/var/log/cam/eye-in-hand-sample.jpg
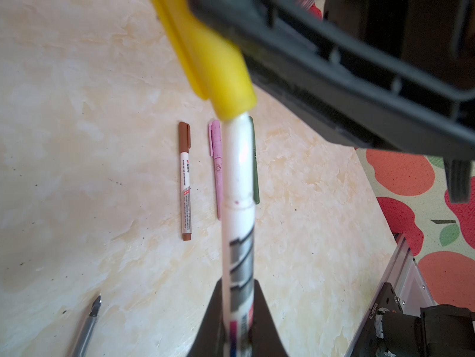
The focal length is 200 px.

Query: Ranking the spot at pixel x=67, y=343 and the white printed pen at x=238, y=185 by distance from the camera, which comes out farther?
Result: the spot at pixel x=67, y=343
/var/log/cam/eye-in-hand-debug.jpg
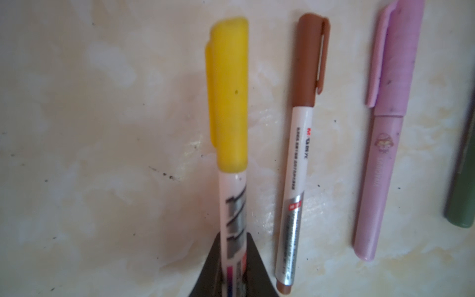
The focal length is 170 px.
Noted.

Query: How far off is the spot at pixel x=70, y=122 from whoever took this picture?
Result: ~8.5 centimetres
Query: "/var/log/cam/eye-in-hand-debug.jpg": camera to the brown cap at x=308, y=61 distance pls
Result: ~8.2 centimetres
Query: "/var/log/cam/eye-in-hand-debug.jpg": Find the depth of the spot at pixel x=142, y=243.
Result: ~9.5 centimetres
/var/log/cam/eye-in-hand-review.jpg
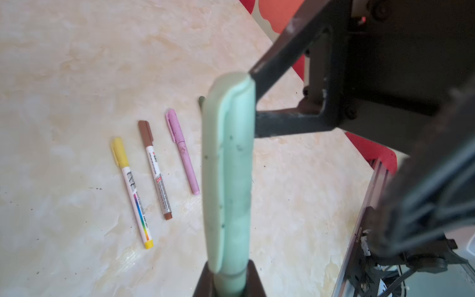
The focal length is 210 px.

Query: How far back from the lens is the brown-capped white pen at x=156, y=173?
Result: ~29.1 centimetres
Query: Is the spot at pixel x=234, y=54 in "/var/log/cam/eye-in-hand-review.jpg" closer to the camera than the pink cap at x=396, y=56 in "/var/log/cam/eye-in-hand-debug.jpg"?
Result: no
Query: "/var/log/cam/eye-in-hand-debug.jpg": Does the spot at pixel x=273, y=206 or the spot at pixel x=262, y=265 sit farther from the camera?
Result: the spot at pixel x=273, y=206
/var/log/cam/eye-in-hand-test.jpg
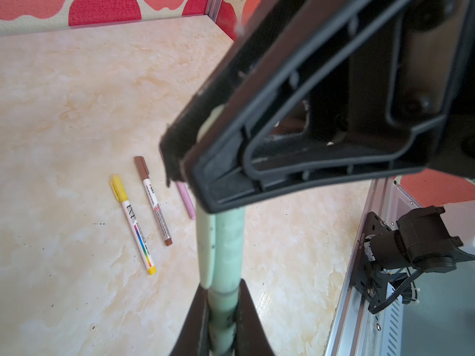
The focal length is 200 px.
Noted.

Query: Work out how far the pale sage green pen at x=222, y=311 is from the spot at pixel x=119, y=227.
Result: ~24.5 centimetres
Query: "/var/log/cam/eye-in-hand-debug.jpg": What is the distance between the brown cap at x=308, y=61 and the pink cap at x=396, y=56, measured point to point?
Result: ~4.7 centimetres
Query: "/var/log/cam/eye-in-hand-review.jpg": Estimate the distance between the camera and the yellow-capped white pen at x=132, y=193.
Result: ~26.5 centimetres
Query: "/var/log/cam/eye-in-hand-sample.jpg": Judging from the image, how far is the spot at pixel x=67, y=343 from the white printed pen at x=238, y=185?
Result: ~20.9 centimetres
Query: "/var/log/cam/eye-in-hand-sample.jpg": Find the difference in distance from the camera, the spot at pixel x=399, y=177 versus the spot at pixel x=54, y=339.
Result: ~40.9 centimetres
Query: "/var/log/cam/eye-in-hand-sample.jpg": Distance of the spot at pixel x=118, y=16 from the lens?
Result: ~26.3 centimetres
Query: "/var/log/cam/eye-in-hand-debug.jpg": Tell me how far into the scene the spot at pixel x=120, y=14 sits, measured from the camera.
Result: ~8.2 centimetres
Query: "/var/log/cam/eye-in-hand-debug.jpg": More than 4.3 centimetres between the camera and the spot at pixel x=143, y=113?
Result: yes
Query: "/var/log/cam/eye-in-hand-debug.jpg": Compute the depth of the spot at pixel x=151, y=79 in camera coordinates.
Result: ~8.6 centimetres
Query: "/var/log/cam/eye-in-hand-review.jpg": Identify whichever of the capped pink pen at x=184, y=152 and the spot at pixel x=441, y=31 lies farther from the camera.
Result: the capped pink pen at x=184, y=152
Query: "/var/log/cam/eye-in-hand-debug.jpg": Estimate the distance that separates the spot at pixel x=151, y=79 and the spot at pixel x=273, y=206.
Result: ~9.5 centimetres
